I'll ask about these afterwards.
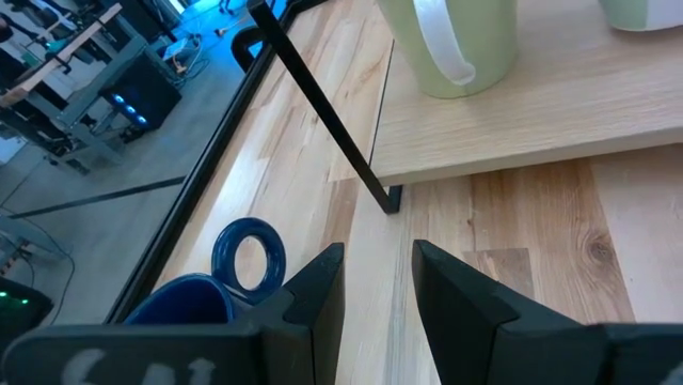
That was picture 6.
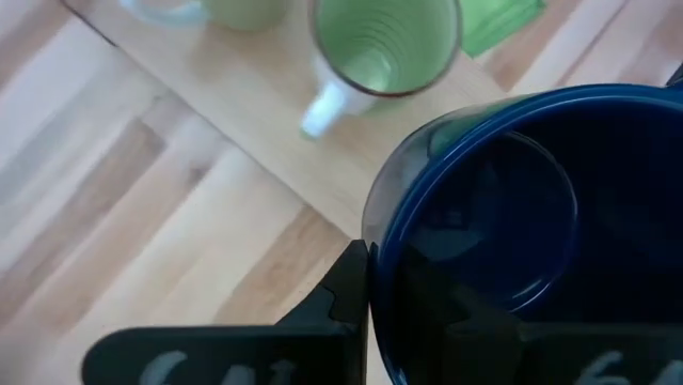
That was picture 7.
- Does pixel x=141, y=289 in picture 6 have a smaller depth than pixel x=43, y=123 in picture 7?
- Nope.
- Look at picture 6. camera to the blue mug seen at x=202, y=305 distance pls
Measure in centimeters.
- 21.7 cm.
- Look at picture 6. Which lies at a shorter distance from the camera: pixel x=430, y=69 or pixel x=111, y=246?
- Pixel x=430, y=69.
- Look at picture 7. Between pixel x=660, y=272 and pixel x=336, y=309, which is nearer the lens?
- Pixel x=336, y=309.
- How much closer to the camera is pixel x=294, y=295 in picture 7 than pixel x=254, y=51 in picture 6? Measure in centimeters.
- 32.2 cm.
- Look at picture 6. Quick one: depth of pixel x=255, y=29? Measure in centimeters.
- 61.8 cm.
